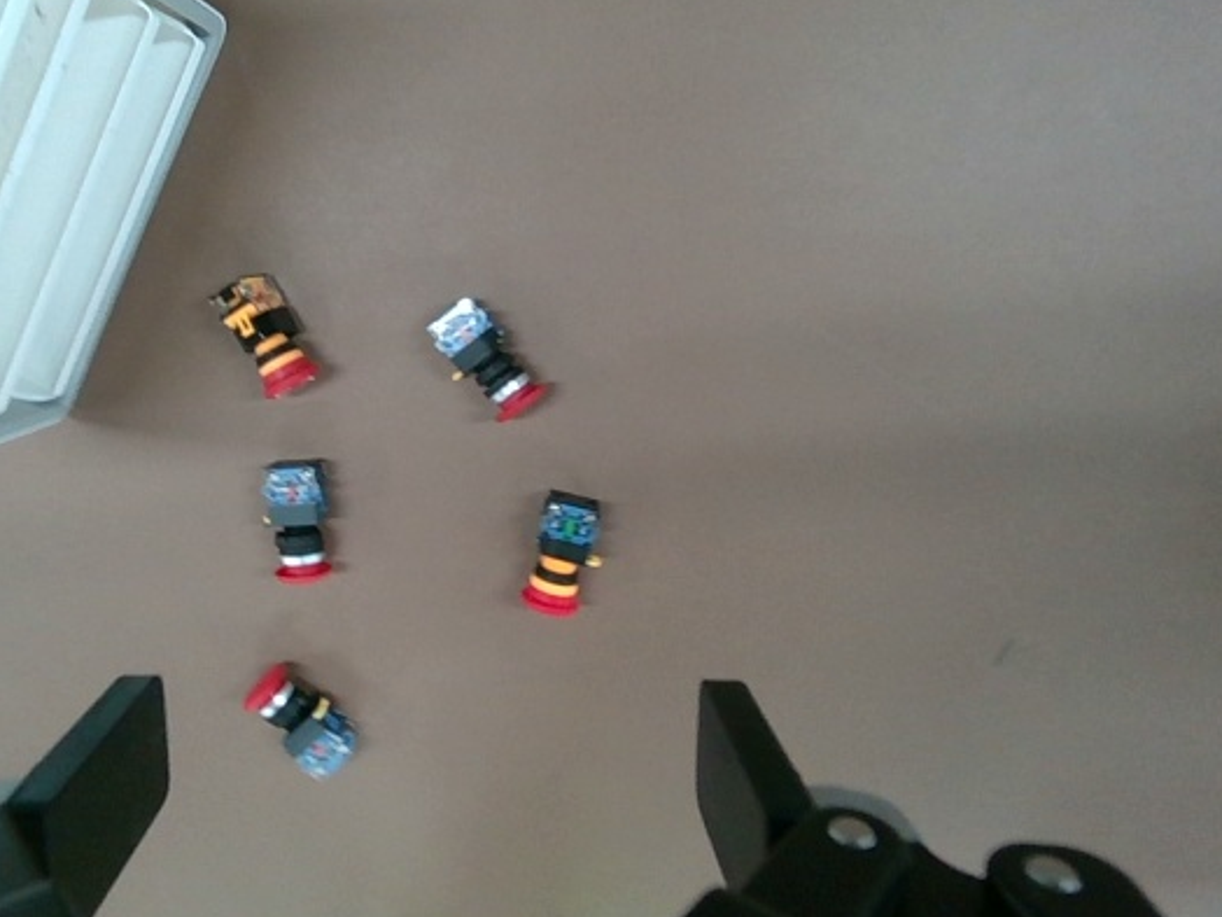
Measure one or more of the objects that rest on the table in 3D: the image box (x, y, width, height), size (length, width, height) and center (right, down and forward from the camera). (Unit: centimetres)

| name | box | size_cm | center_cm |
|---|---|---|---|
| small toy figure | [427, 299, 121, 123] | [7.9, 3.8, 3.0] | [-7.8, -6.2, 56.5] |
| small toy figure | [210, 275, 109, 124] | [7.6, 3.5, 3.7] | [-21.5, -7.8, 54.9] |
| small toy figure | [261, 460, 70, 126] | [7.8, 3.7, 3.0] | [-20.4, 4.1, 58.1] |
| small toy figure | [245, 663, 112, 116] | [8.1, 3.9, 2.8] | [-21.0, 17.9, 61.4] |

